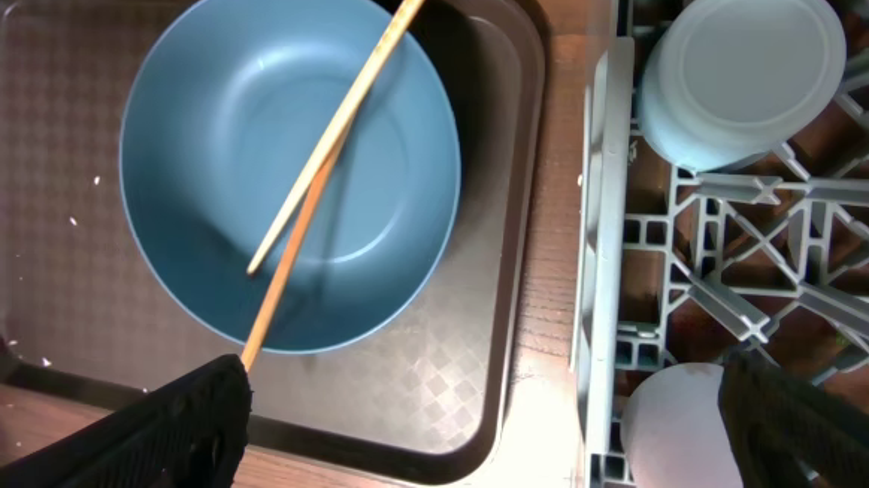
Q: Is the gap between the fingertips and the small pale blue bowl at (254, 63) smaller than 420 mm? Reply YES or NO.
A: YES.
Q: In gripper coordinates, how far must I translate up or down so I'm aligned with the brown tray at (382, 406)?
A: Down 6.6 in.
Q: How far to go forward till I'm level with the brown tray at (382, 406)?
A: 6.3 in.
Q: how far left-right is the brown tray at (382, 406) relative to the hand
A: Left 2.3 in.
